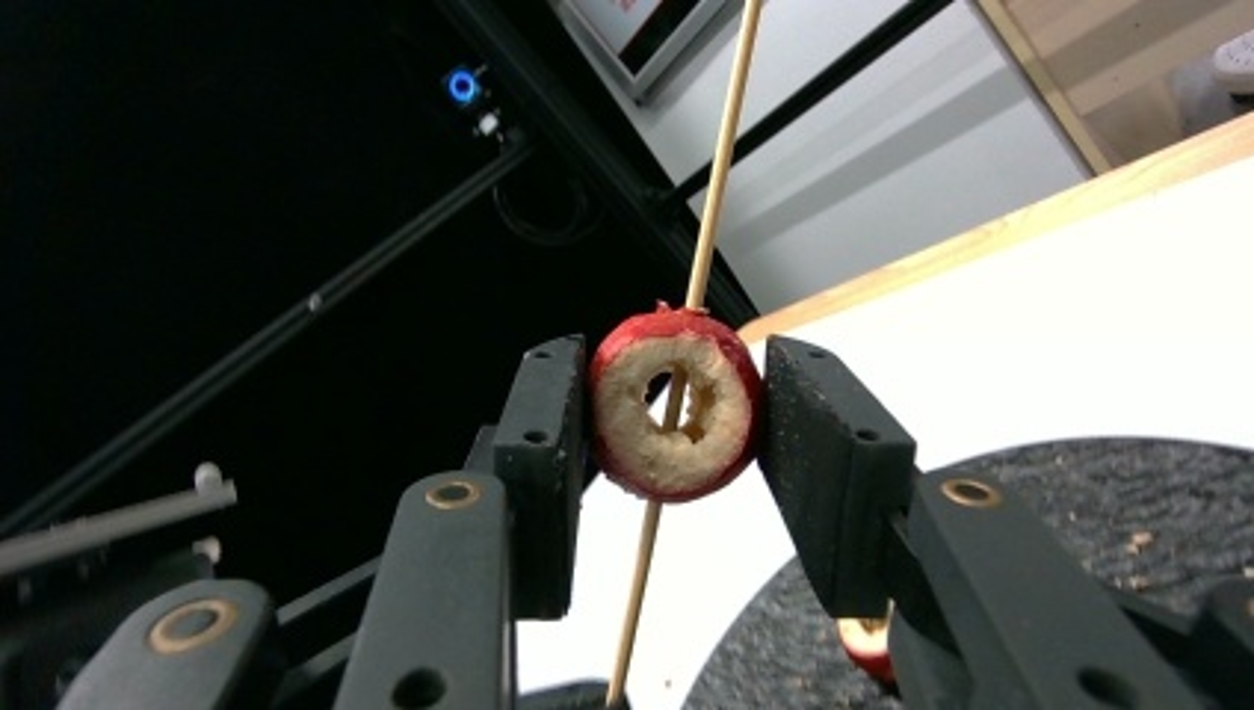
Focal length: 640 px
> The red fruit slice at (x=675, y=465) width?
(A) 1.4 centimeters (B) 2.5 centimeters
(B) 2.5 centimeters
> how far away is the red fruit slice at (x=675, y=465) from the camera in this shot
(A) 6.1 centimeters (B) 9.7 centimeters
(B) 9.7 centimeters
